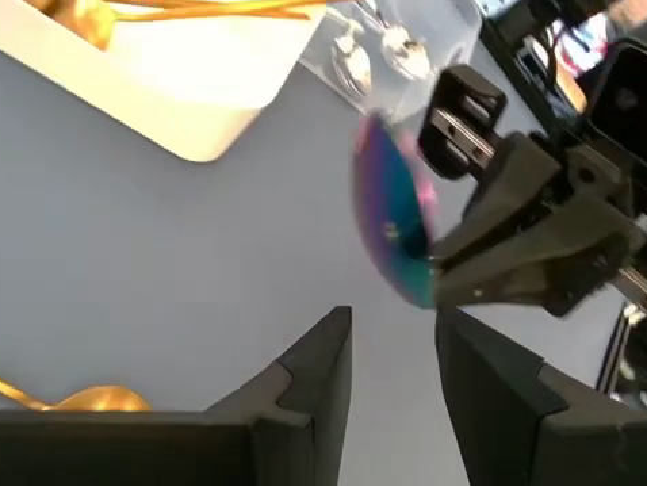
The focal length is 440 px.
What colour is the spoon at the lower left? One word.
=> Gold
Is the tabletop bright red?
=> No, it's grey.
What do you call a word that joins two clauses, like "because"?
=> A conjunction.
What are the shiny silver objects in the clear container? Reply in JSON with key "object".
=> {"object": "spoons"}
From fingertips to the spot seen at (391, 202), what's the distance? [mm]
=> 35mm
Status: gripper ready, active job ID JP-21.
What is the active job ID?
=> The active job ID is JP-21.
